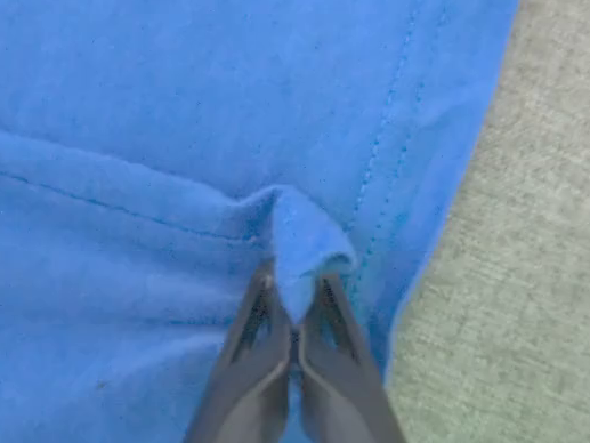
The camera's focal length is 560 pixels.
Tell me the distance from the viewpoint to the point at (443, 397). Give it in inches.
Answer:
I'd say 4.2 inches.
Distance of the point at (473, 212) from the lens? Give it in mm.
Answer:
Estimated at 111 millimeters.
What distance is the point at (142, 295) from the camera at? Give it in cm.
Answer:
It's 10.4 centimeters away.
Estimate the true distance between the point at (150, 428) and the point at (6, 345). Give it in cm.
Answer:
Estimated: 3.1 centimeters.
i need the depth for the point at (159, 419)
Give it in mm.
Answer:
101 millimeters.
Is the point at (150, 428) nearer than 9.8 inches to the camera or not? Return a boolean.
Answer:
true
